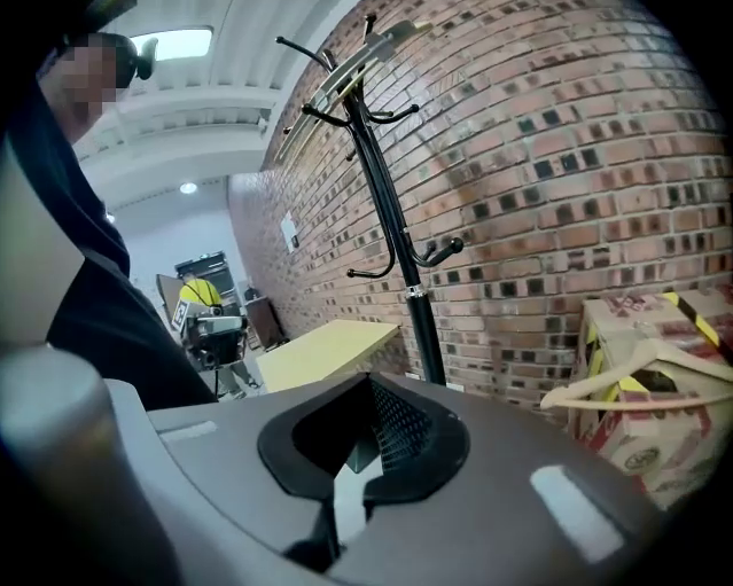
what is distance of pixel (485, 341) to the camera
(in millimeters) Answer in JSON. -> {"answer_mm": 530}
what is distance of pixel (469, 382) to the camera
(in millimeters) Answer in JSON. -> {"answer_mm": 627}
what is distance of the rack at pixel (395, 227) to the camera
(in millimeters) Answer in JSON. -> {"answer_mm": 317}
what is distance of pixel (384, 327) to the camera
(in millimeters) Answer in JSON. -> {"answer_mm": 852}
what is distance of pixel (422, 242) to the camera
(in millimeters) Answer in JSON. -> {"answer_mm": 591}
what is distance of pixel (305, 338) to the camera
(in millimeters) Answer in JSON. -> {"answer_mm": 1018}
